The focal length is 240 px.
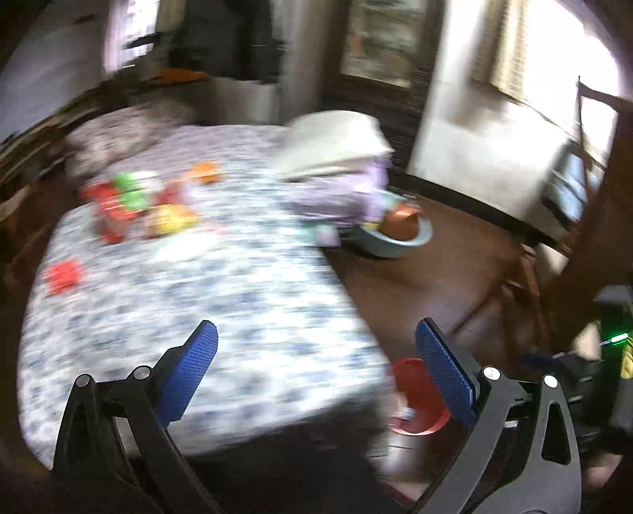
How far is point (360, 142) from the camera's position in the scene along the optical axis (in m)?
0.585

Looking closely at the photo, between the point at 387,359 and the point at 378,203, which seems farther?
the point at 387,359

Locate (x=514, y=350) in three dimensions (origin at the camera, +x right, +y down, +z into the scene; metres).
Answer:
(0.510, 0.251, 0.438)

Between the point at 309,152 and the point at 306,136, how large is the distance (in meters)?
0.163

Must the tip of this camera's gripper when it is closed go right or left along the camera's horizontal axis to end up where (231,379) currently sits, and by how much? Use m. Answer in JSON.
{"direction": "left", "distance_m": 0.078}

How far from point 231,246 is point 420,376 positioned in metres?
0.574

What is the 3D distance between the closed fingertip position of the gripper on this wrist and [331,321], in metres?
0.124

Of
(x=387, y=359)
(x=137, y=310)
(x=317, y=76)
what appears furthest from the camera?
(x=317, y=76)

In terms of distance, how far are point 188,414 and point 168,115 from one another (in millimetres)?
1599

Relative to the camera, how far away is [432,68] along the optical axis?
32.83 inches

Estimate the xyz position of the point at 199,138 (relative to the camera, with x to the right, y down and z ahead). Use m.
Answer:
(-0.656, -0.642, 1.132)

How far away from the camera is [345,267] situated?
3.244 ft

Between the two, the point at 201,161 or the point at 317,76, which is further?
the point at 317,76

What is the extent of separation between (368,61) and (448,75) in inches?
19.72

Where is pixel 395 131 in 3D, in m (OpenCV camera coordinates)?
(0.404, -0.630, 1.094)

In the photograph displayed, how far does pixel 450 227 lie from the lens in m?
1.321

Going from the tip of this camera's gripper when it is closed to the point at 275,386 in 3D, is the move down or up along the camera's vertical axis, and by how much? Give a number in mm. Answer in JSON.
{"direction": "down", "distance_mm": 85}

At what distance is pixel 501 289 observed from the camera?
0.606 meters

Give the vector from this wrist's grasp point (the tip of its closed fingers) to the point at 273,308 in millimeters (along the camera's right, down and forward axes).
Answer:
(-46, 23, 119)

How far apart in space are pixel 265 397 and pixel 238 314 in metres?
0.091

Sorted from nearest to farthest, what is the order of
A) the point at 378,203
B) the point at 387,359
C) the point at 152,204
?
the point at 152,204
the point at 378,203
the point at 387,359

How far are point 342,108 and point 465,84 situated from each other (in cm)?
77.4

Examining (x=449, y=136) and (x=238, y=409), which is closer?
(x=238, y=409)

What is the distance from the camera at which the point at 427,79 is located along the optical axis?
0.881 m

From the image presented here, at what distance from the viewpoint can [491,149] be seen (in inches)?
44.99

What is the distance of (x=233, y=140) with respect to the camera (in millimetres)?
1085

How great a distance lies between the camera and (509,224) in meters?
1.388
